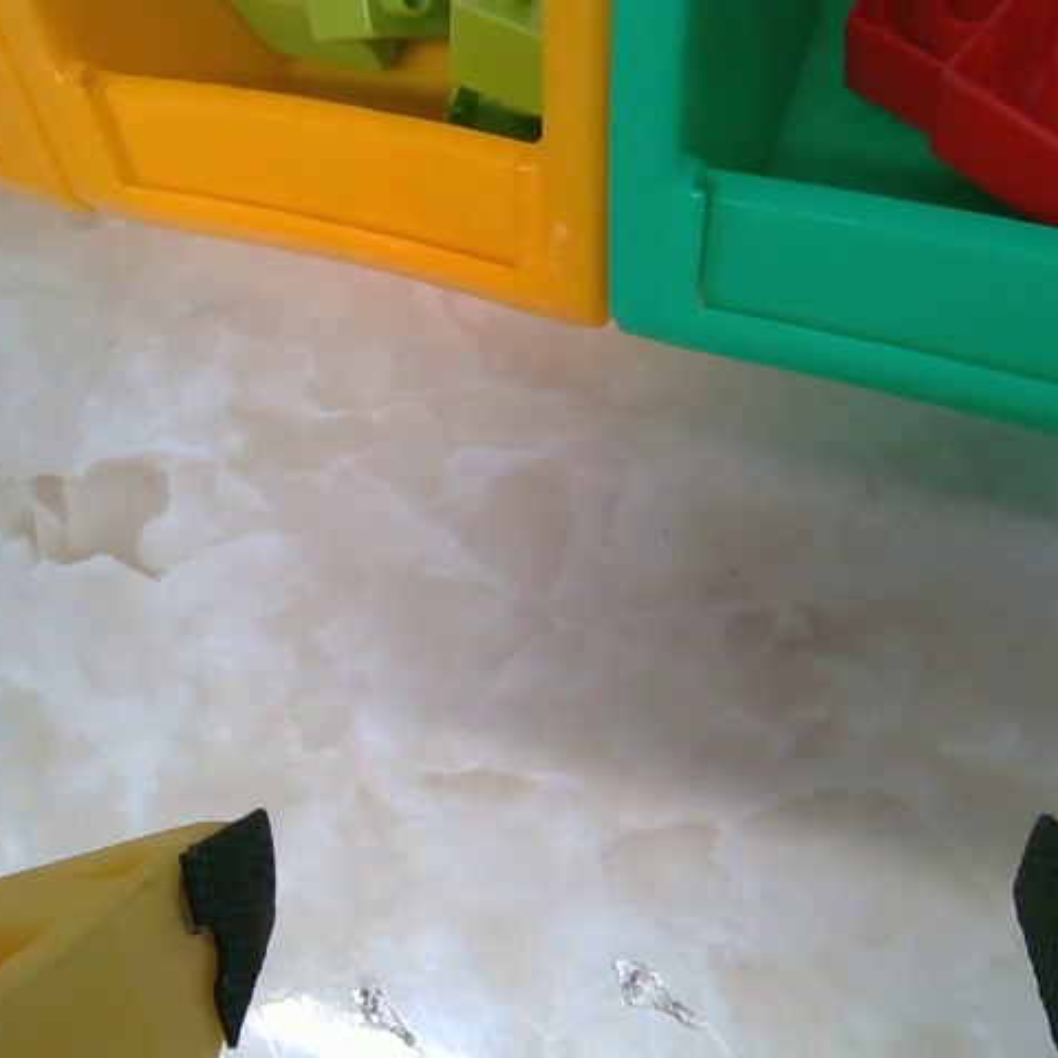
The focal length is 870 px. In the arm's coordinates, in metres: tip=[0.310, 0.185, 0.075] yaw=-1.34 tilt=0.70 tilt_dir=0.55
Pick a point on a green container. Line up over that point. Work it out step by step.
Green container: at (796, 232)
Where the gripper would land: (734, 808)
Gap right in the picture ≈ 0.018 m
Gap up in the picture ≈ 0.083 m
Picture right, in the arm's axes = (cos(yaw), sin(yaw)) = (cos(-1.34), sin(-1.34)) = (0.229, -0.973)
Picture up, in the arm's axes = (-sin(yaw), cos(yaw)) = (0.973, 0.229)
Move = gap right × picture right + gap up × picture up = 0.018 × (0.229, -0.973) + 0.083 × (0.973, 0.229) = (0.085, 0.001) m
Goal = tip + move = (0.310, 0.185) + (0.085, 0.001) = (0.395, 0.186) m
Length of the move = √(0.085² + 0.001²) = 0.085 m
Already lined up (within 0.02 m)? 0.085 ≥ 0.02, so no
